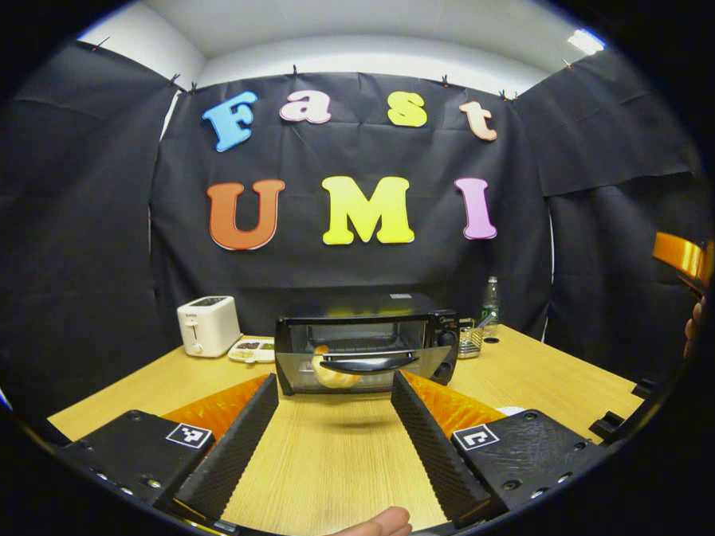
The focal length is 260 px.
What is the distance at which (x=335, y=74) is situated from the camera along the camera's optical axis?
0.87m

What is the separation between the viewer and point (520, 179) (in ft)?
3.04

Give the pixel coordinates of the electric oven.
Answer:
(367,352)

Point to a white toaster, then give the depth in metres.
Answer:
[207,325], 0.531 metres

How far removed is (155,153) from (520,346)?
149.3 centimetres

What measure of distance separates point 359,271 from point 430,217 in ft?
1.15

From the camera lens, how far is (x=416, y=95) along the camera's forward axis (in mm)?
917

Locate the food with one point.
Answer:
[324, 373]

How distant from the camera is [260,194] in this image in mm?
837

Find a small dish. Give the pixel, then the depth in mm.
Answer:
(249, 350), 601 mm

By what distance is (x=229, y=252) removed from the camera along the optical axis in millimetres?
826

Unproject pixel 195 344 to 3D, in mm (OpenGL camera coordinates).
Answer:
(-402, -221, -519)

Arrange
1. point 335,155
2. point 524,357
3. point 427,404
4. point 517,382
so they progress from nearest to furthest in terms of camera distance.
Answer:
point 427,404
point 517,382
point 524,357
point 335,155

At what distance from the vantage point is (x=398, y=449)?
26.8cm

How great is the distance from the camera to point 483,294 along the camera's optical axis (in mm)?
925

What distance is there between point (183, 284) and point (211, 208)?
0.35 metres

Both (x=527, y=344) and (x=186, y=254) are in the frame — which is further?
(x=186, y=254)

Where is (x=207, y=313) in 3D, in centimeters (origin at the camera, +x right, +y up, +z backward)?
(-36.0, -12.7, -53.1)

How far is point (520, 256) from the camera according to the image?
0.91 m

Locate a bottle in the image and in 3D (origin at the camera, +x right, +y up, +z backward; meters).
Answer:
[490, 300], at (0.403, -0.111, -0.689)

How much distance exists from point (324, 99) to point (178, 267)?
0.99 m
